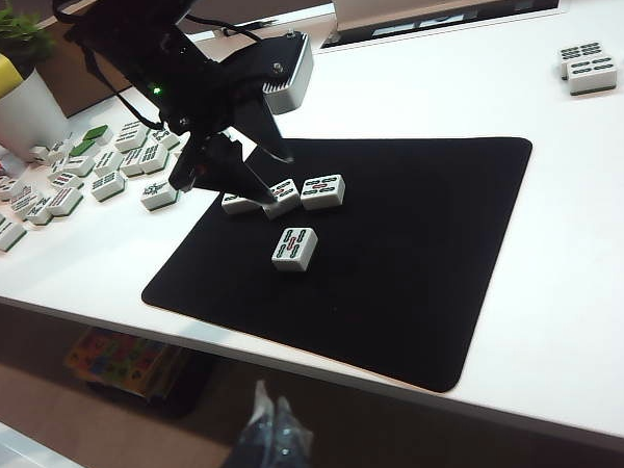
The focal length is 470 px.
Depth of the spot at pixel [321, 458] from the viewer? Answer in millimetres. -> 1163 millimetres
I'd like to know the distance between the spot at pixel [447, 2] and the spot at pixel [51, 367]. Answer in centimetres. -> 170.1 centimetres
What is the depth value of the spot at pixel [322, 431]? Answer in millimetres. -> 1212 millimetres
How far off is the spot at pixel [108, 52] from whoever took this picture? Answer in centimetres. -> 33.9 centimetres
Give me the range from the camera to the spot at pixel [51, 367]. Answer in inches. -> 66.9 inches
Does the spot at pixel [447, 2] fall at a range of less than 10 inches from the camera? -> no
